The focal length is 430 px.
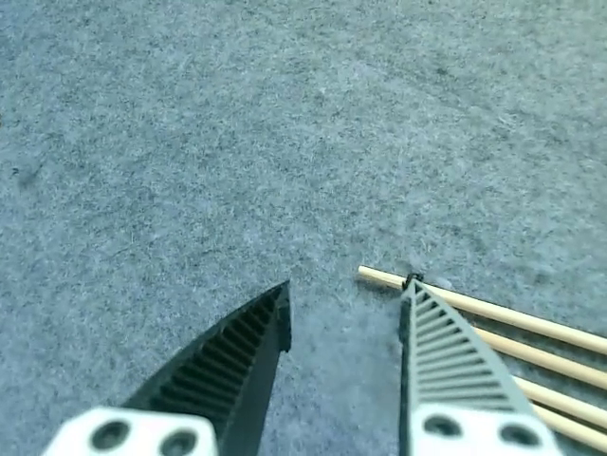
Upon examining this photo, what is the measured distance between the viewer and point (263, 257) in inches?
7.84

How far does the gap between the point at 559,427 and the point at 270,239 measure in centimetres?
13.4

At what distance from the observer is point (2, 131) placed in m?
0.257

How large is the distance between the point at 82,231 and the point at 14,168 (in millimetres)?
66

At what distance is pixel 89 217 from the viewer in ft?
0.733

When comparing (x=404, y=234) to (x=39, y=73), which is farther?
(x=39, y=73)

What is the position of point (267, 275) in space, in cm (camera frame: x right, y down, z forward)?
(-1.6, 2.2, 19.6)

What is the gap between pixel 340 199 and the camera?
0.203 m

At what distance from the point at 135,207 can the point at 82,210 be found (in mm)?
30

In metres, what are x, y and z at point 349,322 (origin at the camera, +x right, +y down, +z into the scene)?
(0.020, 0.040, 0.182)

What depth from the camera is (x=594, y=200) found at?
0.598 ft

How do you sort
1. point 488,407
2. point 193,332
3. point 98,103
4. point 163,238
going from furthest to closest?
point 98,103
point 163,238
point 193,332
point 488,407

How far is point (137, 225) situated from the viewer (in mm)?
217

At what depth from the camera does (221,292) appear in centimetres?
19.6

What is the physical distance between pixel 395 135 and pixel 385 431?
0.132 m

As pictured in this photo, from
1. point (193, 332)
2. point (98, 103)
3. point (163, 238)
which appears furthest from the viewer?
point (98, 103)

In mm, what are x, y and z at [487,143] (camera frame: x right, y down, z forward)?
(86, -39, 200)

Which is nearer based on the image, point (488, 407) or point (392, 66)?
point (488, 407)

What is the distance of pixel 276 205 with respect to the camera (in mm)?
208

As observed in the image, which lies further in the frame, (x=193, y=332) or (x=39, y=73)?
(x=39, y=73)

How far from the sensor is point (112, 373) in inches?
7.51

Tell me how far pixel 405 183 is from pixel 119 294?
0.475 ft

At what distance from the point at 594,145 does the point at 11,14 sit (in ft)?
1.204
